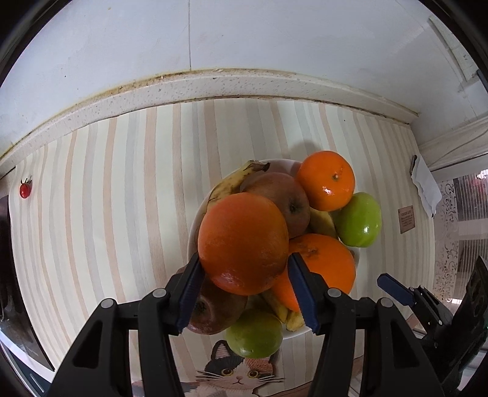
If the mandarin located at (243, 234) were picked up and set down at the green apple located at (358, 222), which way would it have moved across the image: left or right? Return JSON. Answer: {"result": "right"}
Does sliding the mandarin located at (243, 234) across to the brown fruit located at (280, 188) bring it closer to the camera or take it farther from the camera? Return JSON. Answer: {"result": "farther"}
Which way, left or right, should the green apple located at (358, 222) be dragged across the image to reach the brown fruit located at (280, 188)? Return JSON. Answer: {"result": "left"}
The mandarin located at (243, 234) is the goal; which way does the white fruit bowl located at (285, 165) move relative to the camera: farther or closer? Return JSON. Answer: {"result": "closer"}
To get the mandarin located at (243, 234) to the white fruit bowl located at (285, 165), which way does it have to go in the frame: down or up? Return JSON. Answer: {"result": "up"}
Is the mandarin located at (243, 234) less than 9 centimeters wide from edge to edge? Return JSON. Answer: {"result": true}
